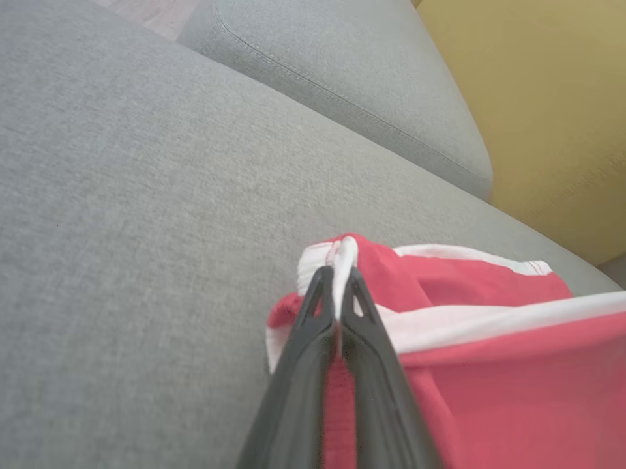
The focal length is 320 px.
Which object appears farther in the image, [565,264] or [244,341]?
[565,264]

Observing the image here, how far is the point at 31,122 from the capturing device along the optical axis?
0.506ft

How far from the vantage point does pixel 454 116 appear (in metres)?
0.56

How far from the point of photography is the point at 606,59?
0.51 meters

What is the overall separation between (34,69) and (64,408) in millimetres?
176

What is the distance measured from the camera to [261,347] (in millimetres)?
139

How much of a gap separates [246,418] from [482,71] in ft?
3.04

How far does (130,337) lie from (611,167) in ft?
2.17

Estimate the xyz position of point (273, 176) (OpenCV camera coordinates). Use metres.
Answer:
(-0.025, -0.037, 0.208)

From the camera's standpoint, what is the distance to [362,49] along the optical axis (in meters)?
0.49

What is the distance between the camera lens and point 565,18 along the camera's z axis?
61.3 centimetres

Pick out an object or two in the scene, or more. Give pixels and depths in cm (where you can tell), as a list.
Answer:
- yellow back cushion (577, 111): 52.3 cm
- garment (505, 384)

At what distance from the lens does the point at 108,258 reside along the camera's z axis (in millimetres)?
133

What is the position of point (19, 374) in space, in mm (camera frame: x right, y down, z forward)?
(-93, 44, 101)

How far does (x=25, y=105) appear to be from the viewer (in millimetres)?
159

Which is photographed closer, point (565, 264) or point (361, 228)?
point (361, 228)

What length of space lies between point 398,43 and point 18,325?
68.5 centimetres

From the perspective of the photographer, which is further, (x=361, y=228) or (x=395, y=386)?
(x=361, y=228)
